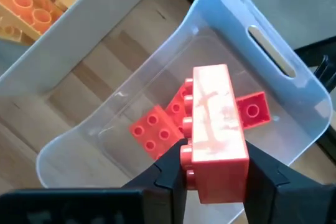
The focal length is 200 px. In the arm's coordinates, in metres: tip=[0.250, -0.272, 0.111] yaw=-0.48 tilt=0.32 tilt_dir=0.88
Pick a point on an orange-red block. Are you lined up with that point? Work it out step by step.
Orange-red block: at (211, 124)
Where the gripper would land: (212, 147)
Offset right in the image ≈ -0.004 m
Offset up in the image ≈ 0.015 m
Image right, in the arm's axes = (cos(yaw), sin(yaw)) = (cos(-0.48), sin(-0.48)) = (0.887, -0.462)
Image up, in the arm's axes = (-sin(yaw), cos(yaw)) = (0.462, 0.887)
Move = offset right × image right + offset up × image up = -0.004 × (0.887, -0.462) + 0.015 × (0.462, 0.887) = (0.003, 0.015) m
New position = tip + move = (0.250, -0.272) + (0.003, 0.015) = (0.253, -0.257) m
Length of the move = √(0.003² + 0.015²) = 0.015 m
Lined up (within 0.02 m)? 0.015 < 0.02, so yes
